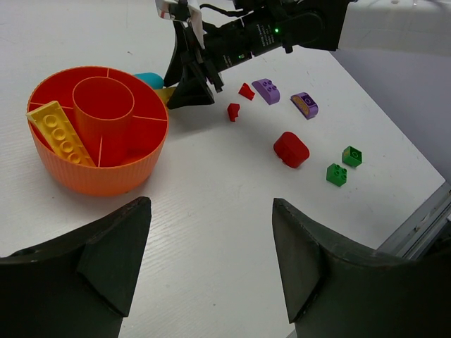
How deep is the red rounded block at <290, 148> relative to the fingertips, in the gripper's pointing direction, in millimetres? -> approximately 262 millimetres
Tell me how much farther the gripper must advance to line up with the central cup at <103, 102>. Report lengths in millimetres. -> approximately 184 millimetres
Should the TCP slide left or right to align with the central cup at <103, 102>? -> left
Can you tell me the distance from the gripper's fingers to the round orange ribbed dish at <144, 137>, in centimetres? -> approximately 22.8 centimetres
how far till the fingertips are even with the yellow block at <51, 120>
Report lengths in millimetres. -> approximately 141 millimetres
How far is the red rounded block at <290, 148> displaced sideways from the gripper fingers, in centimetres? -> 12.8 centimetres to the right
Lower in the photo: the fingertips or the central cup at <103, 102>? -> the fingertips
